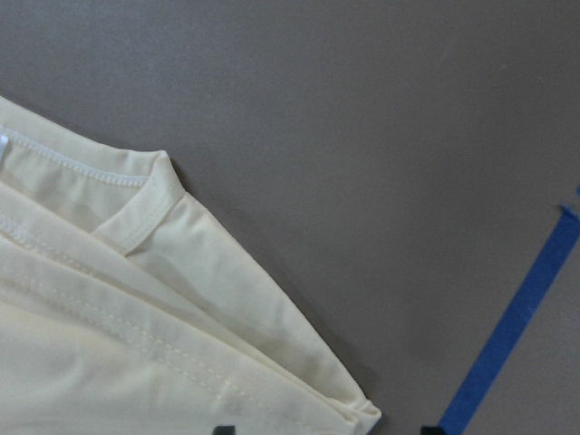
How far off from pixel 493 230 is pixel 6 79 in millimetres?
236

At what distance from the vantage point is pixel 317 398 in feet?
0.573

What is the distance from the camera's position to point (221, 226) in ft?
0.607

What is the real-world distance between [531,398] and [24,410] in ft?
0.701

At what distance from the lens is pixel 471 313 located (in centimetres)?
17.6

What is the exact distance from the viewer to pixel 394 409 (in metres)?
0.176

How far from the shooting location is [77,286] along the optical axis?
184 mm

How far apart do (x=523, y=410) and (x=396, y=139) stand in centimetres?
12.5

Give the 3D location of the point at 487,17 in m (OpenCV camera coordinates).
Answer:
(0.086, -0.087, 0.184)

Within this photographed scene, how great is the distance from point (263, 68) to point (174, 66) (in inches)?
1.64

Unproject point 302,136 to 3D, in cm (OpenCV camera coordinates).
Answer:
(0.5, -3.6, 18.7)

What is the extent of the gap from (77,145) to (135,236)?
0.170 ft

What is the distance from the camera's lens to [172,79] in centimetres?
19.4

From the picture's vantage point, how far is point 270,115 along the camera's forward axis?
0.621 ft

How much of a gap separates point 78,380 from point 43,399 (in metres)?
0.018

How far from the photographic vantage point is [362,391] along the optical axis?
17.8cm

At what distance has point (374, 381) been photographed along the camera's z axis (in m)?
0.177

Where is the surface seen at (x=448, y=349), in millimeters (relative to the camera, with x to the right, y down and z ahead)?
(66, 56, 176)
